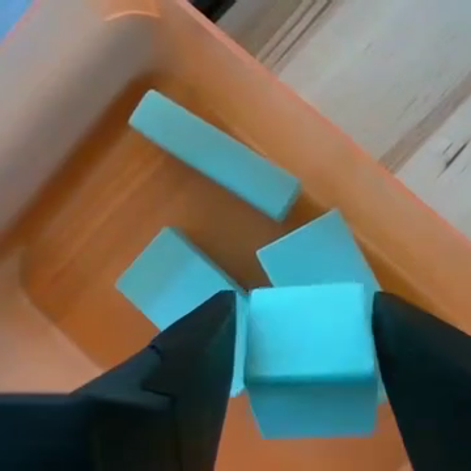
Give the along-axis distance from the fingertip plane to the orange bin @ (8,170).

Close to 4.3 cm.

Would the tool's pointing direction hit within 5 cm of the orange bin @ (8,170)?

No.

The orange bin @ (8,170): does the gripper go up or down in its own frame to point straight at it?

It's up.

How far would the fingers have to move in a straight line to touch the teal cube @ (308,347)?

roughly 1.4 cm

